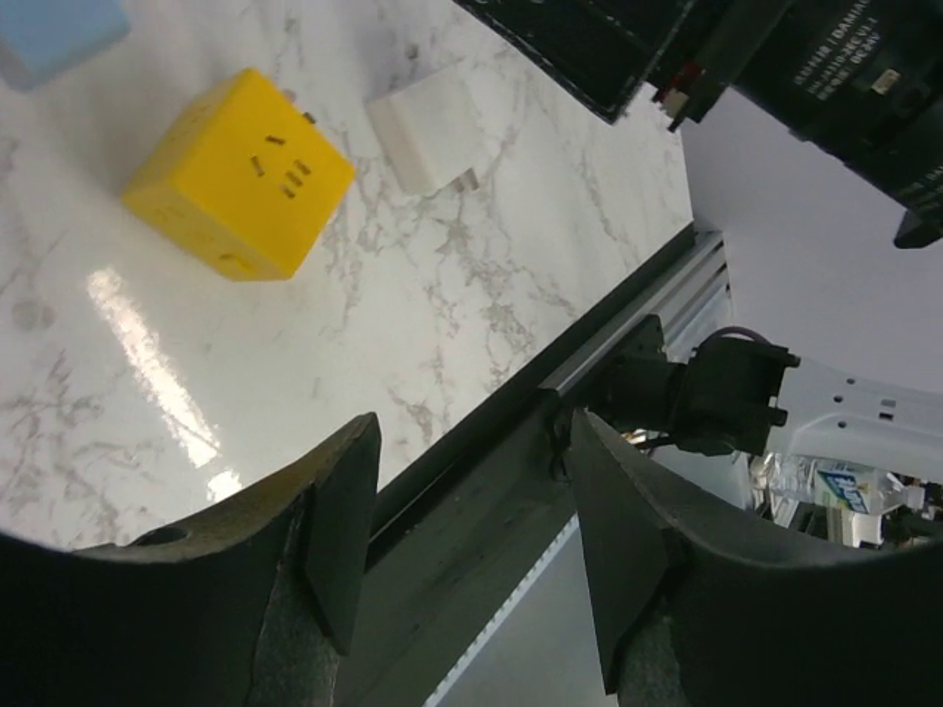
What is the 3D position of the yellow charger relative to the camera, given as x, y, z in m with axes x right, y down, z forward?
[-0.089, -0.065, 0.216]

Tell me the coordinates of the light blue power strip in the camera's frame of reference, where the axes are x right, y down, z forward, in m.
[-0.147, -0.109, 0.195]

